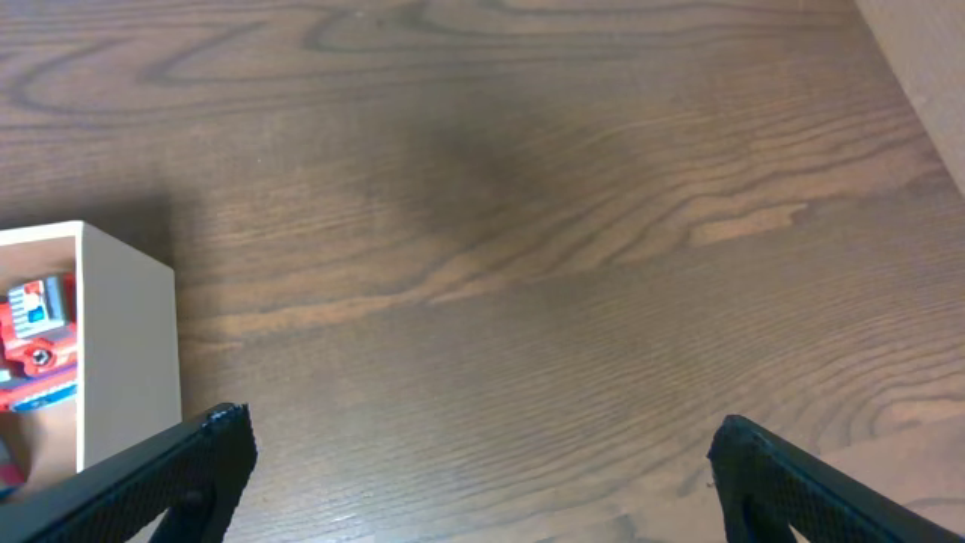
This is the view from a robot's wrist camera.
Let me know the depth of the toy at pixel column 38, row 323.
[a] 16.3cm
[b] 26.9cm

b

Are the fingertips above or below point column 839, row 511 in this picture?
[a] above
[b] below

a

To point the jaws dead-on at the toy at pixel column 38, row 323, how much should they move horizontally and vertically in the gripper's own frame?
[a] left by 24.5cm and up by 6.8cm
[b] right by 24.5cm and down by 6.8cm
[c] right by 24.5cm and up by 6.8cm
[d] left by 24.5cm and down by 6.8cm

d

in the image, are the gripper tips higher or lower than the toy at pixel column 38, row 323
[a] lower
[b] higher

a

